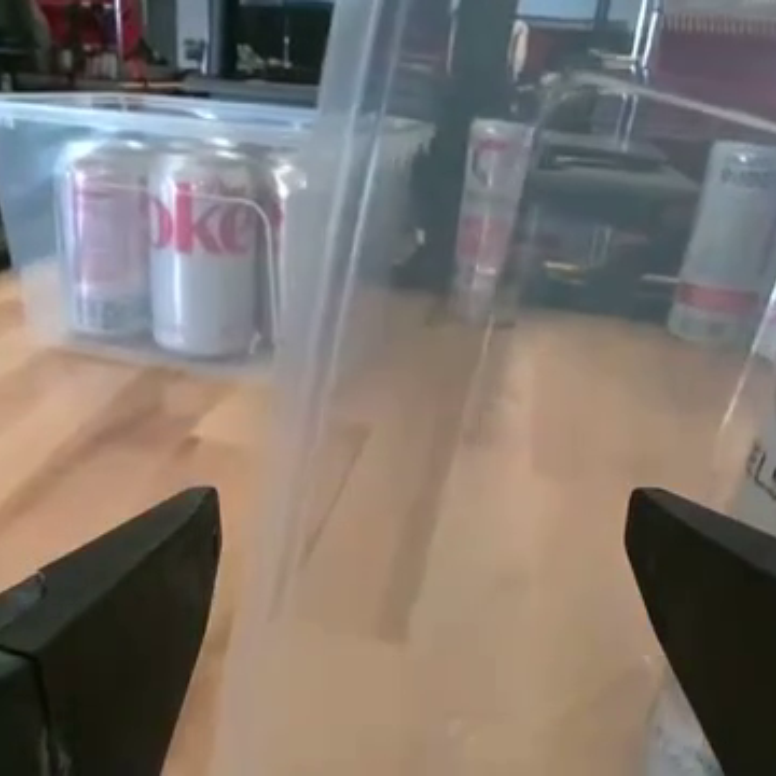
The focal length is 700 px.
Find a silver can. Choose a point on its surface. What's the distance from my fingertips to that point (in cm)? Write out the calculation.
Where the fingertips would meet: at (428, 516), depth ≈ 11.0 cm
Silver can: at (208, 182), depth ≈ 36.5 cm
Ahead = object depth - fingertip depth = 36.5 - 11.0 = 25.5 cm
Right of the fingertips ≈ -9.2 cm
Down from the fingertips ≈ -13.0 cm
Total distance = sqrt(ahead^2 + right^2 + down^2) = sqrt(25.5^2 + (-9.2)^2 + (-13.0)^2) = 30.1 cm
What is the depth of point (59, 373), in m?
0.41
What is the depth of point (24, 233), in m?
0.41
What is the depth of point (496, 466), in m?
0.35
